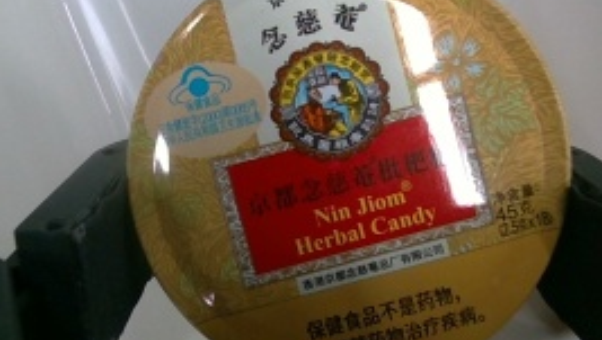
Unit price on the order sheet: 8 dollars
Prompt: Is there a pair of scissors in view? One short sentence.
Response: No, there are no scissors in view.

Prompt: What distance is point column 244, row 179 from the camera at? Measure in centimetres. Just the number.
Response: 7.1

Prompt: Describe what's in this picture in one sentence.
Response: A round gold tin of Nin Jiom Herbal Candy with a red label sits between two dark gripper fingers, against a pale grey background.

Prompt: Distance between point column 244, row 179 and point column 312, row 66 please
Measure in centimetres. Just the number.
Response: 1.9

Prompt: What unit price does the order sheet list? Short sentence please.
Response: The order sheet lists a unit price of 8 dollars.

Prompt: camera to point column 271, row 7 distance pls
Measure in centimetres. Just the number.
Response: 6.8

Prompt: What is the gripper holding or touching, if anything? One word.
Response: Tin

